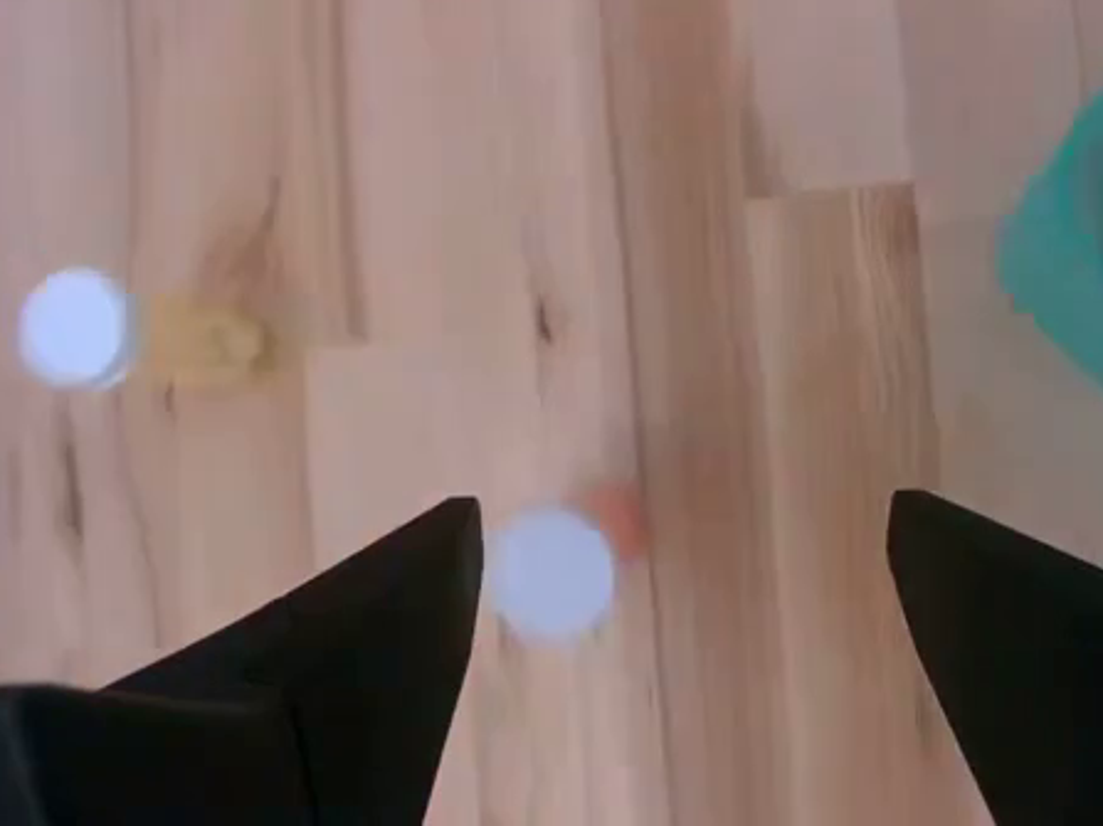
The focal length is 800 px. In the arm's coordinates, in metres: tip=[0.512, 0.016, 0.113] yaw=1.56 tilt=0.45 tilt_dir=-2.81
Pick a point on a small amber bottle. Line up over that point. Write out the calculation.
Small amber bottle: pixel (549, 570)
Spot straight below the gripper: (711, 491)
Offset right in the image ≈ -0.030 m
Offset up in the image ≈ -0.013 m
Image right, in the arm's axes = (cos(yaw), sin(yaw)) = (cos(1.56), sin(1.56)) = (0.011, 1.000)
Image up, in the arm's axes = (-sin(yaw), cos(yaw)) = (-1.000, 0.011)
Move = offset right × image right + offset up × image up = -0.030 × (0.011, 1.000) + (-0.013) × (-1.000, 0.011) = (0.013, -0.030) m
New position = tip + move = (0.512, 0.016) + (0.013, -0.030) = (0.525, -0.014) m
Length of the move = √(0.013² + (-0.030)²) = 0.033 m
Lined up before the move (within 0.02 m)? 0.033 ≥ 0.02, so no
